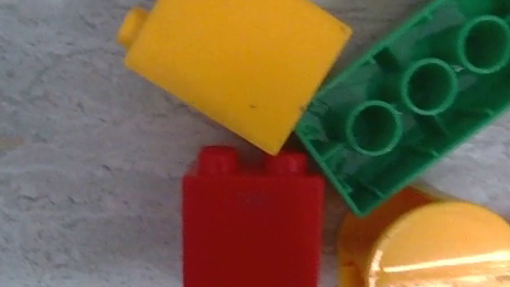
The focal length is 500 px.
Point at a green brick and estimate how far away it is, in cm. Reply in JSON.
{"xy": [486, 42], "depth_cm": 12.1}
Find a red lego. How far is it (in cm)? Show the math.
Position in the image: (251, 219)
Endpoints: (183, 240), (319, 245)
Apparent span = sqrt((319 - 183)^2 + (245 - 240)^2) = 136 px
Physical span: about 3.1 cm
Distance = focal length * physical span / apparent span = 500 * 3.1 / 136 = 11.4 cm
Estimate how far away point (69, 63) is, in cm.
13.6
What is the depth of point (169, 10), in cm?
10.3
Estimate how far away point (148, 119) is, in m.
0.139
